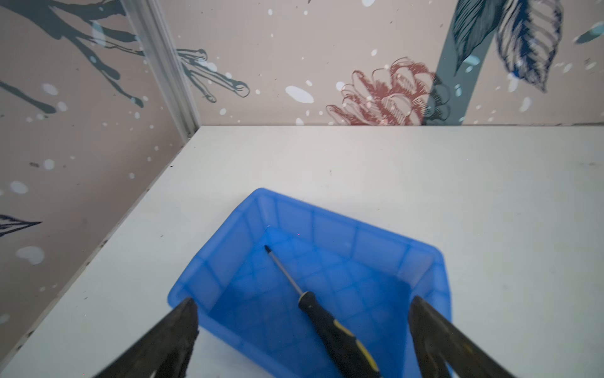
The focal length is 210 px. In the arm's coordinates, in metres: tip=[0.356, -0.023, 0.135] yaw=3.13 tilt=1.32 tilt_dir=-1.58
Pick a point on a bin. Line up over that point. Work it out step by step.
Bin: at (326, 225)
Where the gripper would land: (304, 371)
Offset right in the picture: about 0.027 m
Offset up in the picture: about 0.105 m
Picture right, in the arm's axes = (cos(yaw), sin(yaw)) = (cos(3.13), sin(3.13)) = (-1.000, 0.012)
Picture up, in the arm's axes = (-sin(yaw), cos(yaw)) = (-0.012, -1.000)
Move = offset right * picture right + offset up * picture up = 0.027 * (-1.000, 0.012) + 0.105 * (-0.012, -1.000) = (-0.028, -0.105) m
Goal = tip + move = (0.356, -0.023) + (-0.028, -0.105) = (0.328, -0.128) m
Length of the move = sqrt((-0.028)^2 + (-0.105)^2) = 0.109 m
Lined up to begin with (within 0.02 m)? 0.109 >= 0.02, so no
